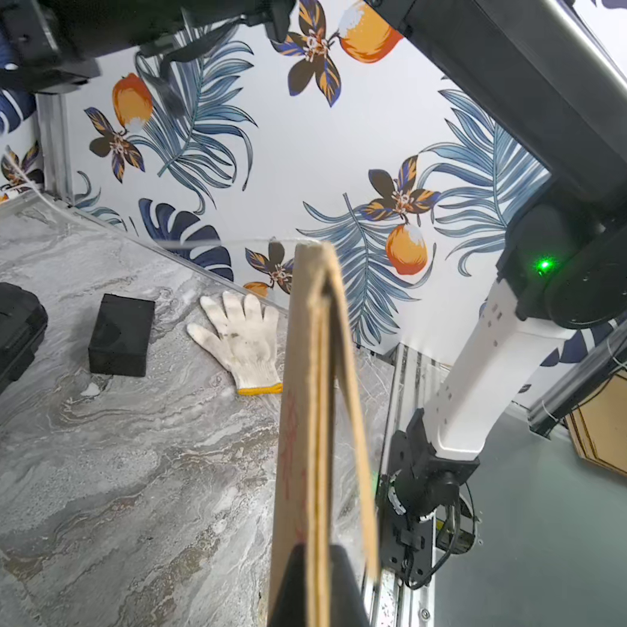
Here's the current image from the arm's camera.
Someone named the side of the small black block seen at (116, 351) that the white glove is on and got it right. Which side did they name, left or right?

right

To reach the small black block seen at (116, 351) starting at the white glove, which would be the wrong way to move in the image, right or left?

right

